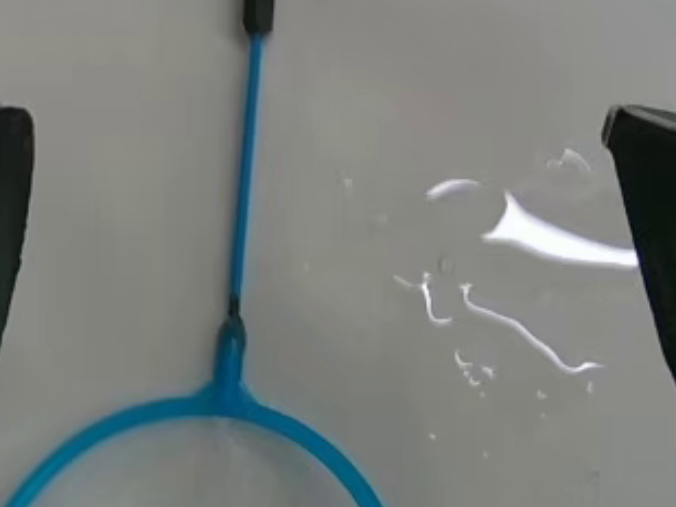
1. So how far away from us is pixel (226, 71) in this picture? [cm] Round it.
It's 15 centimeters away.
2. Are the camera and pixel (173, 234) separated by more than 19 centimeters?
No.
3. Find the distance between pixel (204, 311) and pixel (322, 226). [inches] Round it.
About 1 inch.
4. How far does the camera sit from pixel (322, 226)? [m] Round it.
Somewhere near 0.15 meters.
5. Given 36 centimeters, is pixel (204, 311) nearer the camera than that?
Yes.
